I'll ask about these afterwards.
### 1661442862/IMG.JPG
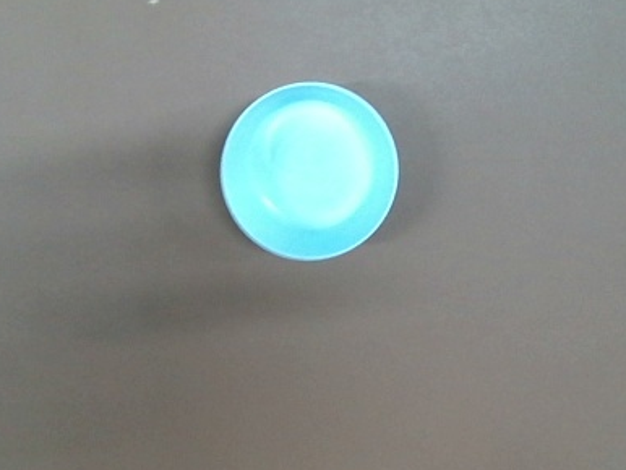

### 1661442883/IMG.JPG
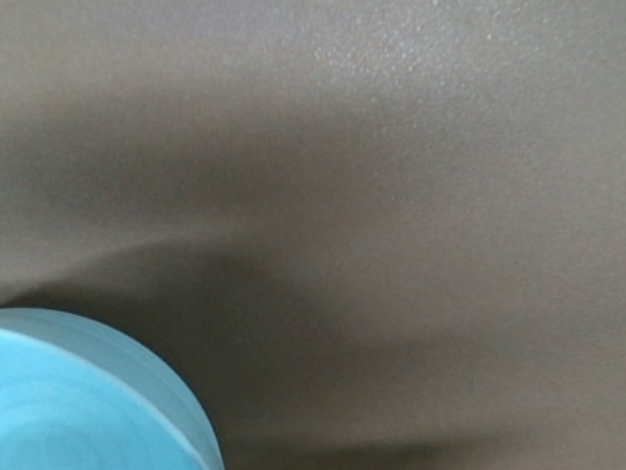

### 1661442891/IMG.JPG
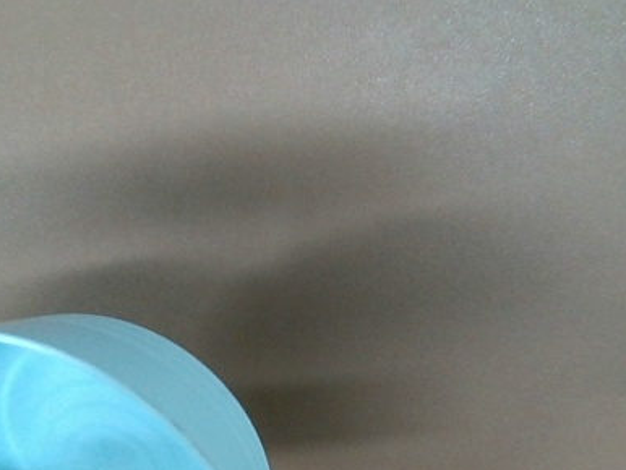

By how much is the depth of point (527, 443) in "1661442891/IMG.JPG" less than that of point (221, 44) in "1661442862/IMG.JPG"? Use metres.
0.212
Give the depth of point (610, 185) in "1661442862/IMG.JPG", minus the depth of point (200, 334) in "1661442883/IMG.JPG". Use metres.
0.306
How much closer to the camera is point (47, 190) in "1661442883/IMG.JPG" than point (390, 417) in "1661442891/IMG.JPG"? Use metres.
0.088
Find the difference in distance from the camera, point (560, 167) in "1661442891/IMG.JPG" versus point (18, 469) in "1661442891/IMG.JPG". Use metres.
0.045
